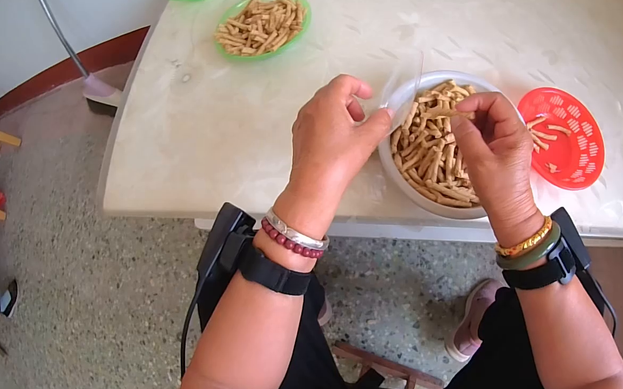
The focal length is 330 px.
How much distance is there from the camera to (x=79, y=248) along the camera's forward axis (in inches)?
39.65

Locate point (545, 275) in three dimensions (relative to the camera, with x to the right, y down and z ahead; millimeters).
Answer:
(206, 70, 231)

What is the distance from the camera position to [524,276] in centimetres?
24.7

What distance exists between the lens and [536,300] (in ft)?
0.79

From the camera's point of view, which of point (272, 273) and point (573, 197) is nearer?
point (272, 273)

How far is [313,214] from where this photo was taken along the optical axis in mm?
262

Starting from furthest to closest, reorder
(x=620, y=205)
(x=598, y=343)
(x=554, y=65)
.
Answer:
1. (x=554, y=65)
2. (x=620, y=205)
3. (x=598, y=343)

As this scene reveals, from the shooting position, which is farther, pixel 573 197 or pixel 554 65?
pixel 554 65

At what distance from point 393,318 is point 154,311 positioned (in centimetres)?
73.4

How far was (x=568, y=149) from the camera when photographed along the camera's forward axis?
1.322 feet

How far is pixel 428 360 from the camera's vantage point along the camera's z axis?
0.75 meters

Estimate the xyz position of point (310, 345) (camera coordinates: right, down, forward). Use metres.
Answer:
(-0.007, 0.176, 0.359)

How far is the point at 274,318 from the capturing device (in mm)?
266

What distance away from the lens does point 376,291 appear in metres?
0.82

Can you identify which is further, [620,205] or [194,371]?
[620,205]

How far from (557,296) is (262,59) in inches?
20.75

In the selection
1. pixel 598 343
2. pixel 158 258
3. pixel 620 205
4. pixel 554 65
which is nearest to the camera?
pixel 598 343

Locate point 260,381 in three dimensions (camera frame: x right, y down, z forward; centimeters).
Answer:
(-5.4, 16.7, 26.2)

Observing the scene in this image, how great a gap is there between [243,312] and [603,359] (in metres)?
0.34

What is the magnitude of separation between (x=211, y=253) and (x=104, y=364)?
1.06 m

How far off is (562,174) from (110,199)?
2.478 feet

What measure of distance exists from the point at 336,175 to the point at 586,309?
0.865 ft

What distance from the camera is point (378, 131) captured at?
281mm
